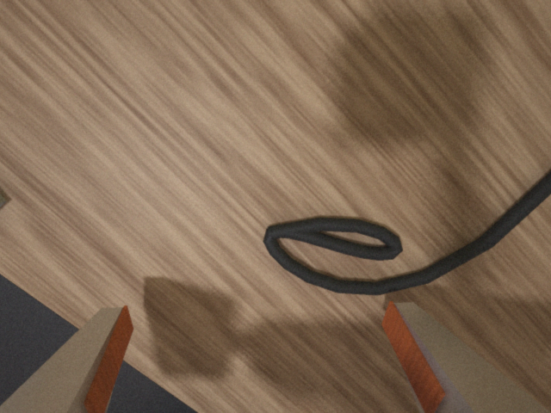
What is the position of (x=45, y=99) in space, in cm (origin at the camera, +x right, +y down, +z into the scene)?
(-9.0, -4.2, 11.0)

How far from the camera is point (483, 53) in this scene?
11.6 cm

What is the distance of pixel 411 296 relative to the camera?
0.136m

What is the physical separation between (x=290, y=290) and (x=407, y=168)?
6.9cm

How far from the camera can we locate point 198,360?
13.9 centimetres

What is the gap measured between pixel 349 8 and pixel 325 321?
0.410 feet

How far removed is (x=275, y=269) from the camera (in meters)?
0.131

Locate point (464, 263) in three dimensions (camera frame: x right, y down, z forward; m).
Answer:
(0.078, 0.024, 0.134)

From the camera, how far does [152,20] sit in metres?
0.106

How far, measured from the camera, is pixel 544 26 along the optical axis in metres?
0.115

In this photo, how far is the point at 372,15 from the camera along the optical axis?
0.111 meters

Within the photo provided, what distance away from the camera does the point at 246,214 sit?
125 millimetres

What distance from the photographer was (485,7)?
11.2cm

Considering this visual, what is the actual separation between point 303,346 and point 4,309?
13.9 cm

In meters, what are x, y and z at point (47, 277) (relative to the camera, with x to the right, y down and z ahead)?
(-0.102, 0.032, 0.127)
